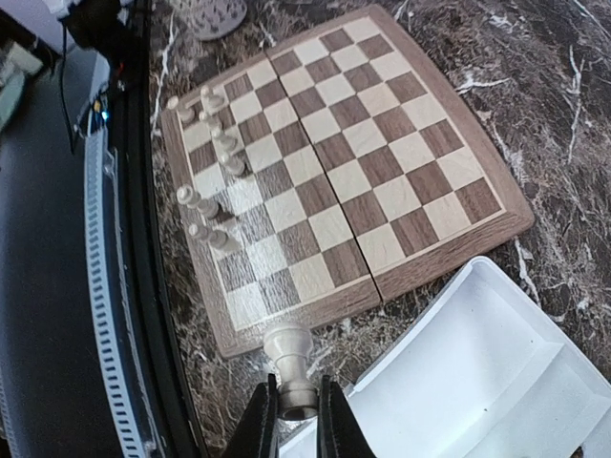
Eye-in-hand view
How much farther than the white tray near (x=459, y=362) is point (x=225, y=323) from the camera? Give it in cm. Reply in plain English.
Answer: Relative to the camera, point (x=225, y=323) is deeper than the white tray near (x=459, y=362) by 4.1 centimetres.
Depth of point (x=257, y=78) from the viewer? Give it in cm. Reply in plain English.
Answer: Point (x=257, y=78) sits 31.8 centimetres from the camera.
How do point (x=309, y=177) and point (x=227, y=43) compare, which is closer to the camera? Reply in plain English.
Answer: In this photo, of point (x=309, y=177) and point (x=227, y=43), the one closer to the camera is point (x=309, y=177).
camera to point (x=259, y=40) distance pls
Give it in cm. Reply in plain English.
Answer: Point (x=259, y=40) lies at roughly 36.7 centimetres from the camera.
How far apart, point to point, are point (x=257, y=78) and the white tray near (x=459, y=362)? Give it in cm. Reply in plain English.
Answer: The vector from point (x=257, y=78) to the white tray near (x=459, y=362) has a length of 33.0 centimetres.
